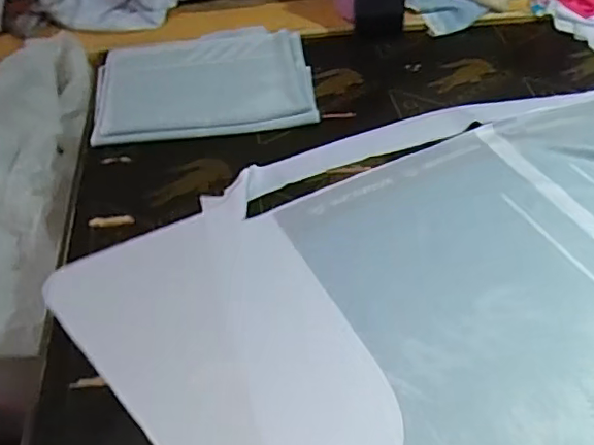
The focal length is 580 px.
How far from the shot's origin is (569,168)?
0.712 m

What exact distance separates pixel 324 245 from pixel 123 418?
26.8 centimetres

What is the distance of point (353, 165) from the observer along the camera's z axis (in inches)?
28.59

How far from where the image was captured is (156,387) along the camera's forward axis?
54.0cm

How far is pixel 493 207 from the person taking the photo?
0.666 metres

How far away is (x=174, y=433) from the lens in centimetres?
51.5

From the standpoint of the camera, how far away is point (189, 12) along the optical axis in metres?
0.923

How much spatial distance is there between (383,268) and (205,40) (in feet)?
1.597

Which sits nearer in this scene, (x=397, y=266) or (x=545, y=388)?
(x=545, y=388)

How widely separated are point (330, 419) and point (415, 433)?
0.249 feet

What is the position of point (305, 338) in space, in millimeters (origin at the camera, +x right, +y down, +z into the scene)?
(9, 116, 574)

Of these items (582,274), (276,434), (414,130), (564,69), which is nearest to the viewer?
(276,434)

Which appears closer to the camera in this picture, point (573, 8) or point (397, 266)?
point (397, 266)

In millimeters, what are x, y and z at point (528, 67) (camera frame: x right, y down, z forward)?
(340, -228, 846)

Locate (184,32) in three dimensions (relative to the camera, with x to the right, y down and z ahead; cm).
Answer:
(-17.9, -30.1, 91.2)

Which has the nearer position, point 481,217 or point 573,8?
point 481,217

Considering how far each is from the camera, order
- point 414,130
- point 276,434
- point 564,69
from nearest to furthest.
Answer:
point 276,434 < point 414,130 < point 564,69

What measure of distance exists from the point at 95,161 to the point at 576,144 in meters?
0.617

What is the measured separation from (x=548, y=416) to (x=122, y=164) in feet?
1.816

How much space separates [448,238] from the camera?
64.2 cm

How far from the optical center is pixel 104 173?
2.359 ft

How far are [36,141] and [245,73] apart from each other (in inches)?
11.96

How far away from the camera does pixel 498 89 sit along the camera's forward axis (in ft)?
2.666
